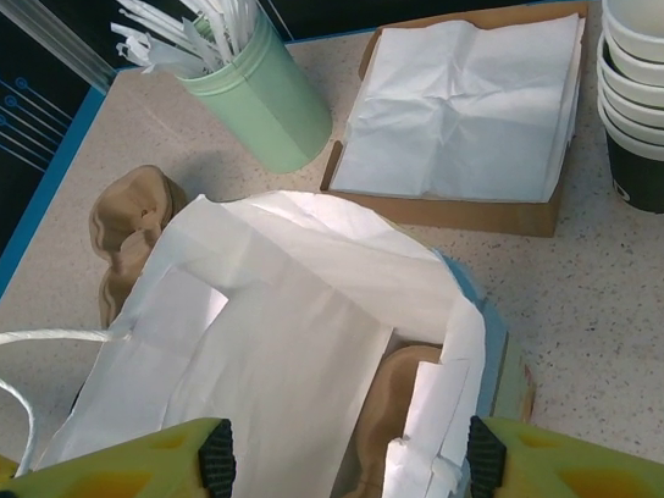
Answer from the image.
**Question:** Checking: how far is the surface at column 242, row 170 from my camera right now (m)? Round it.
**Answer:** Roughly 0.61 metres.

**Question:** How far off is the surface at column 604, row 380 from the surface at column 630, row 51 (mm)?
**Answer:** Roughly 222 millimetres.

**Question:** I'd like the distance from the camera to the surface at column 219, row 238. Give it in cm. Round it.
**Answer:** Roughly 22 centimetres.

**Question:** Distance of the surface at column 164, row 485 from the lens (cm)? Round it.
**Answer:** Roughly 6 centimetres.

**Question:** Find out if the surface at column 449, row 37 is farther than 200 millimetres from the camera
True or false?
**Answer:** True.

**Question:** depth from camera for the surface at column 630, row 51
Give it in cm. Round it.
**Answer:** Roughly 25 centimetres.

